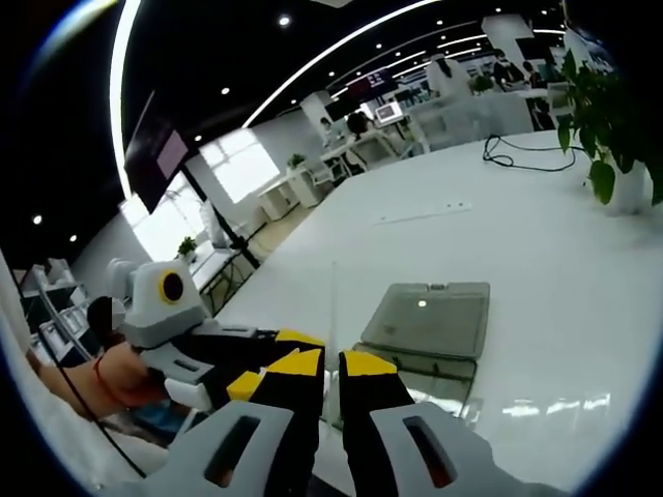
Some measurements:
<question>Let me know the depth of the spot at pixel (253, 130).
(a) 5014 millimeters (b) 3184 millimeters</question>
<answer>a</answer>
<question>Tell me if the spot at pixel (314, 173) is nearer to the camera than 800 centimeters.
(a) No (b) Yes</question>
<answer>b</answer>
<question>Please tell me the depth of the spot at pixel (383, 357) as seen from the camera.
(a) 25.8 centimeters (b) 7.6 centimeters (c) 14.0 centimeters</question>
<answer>a</answer>
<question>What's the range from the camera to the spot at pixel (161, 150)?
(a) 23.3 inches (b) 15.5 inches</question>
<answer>a</answer>
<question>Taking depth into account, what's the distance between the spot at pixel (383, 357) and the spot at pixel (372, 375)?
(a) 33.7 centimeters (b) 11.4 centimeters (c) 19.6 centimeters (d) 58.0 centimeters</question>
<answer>c</answer>
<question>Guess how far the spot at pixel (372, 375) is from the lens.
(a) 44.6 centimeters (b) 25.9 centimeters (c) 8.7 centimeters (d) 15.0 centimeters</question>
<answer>c</answer>
